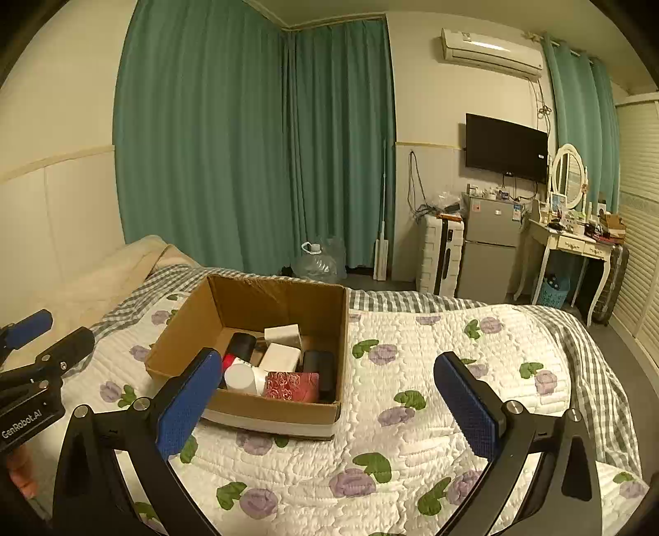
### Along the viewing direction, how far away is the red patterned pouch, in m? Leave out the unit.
0.284

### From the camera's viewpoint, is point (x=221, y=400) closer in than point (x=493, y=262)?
yes

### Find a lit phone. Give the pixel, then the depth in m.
lit phone not visible

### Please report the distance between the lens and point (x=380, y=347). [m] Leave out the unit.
0.384

